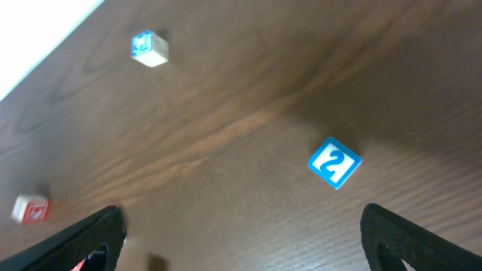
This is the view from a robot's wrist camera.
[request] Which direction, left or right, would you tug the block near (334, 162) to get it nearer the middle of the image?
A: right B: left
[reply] B
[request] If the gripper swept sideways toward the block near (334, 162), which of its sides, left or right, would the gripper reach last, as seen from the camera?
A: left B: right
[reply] B
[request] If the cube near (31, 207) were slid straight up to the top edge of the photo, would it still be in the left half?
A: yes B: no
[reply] A
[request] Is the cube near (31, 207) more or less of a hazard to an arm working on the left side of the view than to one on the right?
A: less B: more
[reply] B
